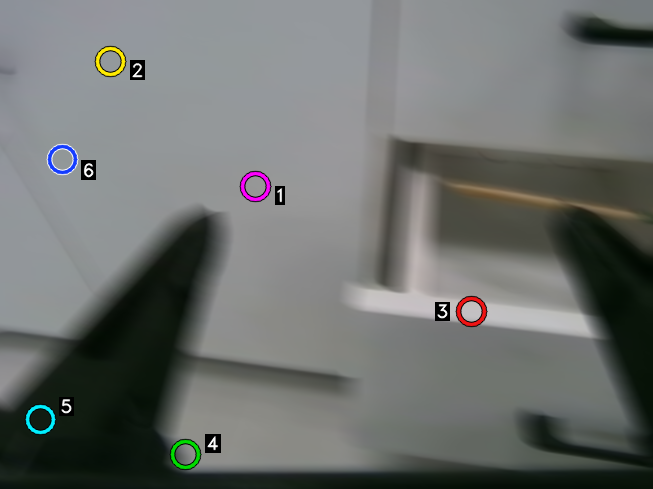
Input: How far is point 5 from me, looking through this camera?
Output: 7.1 cm.
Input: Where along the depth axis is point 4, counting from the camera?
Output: 68.8 cm.
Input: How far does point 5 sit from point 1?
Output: 41.0 cm.
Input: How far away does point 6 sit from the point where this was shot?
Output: 49.4 cm.
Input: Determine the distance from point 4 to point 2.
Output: 55.7 cm.
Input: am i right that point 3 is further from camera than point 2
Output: Nope.
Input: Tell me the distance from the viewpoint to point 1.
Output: 47.1 cm.
